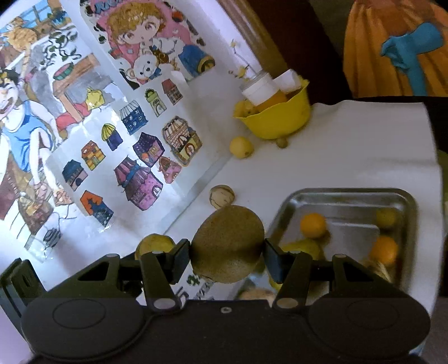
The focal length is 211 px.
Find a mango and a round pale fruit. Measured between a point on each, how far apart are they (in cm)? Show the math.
Mango: pixel (154, 245), depth: about 22.2 cm
Round pale fruit: pixel (222, 196), depth: about 39.9 cm
Offset across the image: about 9.0 cm
Depth offset = 39.9 - 22.2 = 17.7 cm
Straight-line distance = sqrt(offset across the image^2 + depth offset^2) = sqrt(9.0^2 + 17.7^2) = 19.9 cm
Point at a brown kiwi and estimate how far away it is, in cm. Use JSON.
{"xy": [228, 244], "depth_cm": 12.2}
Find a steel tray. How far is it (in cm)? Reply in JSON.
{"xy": [403, 199], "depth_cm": 18.9}
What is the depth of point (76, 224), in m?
0.33
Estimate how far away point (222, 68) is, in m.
0.52
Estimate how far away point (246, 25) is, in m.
0.43
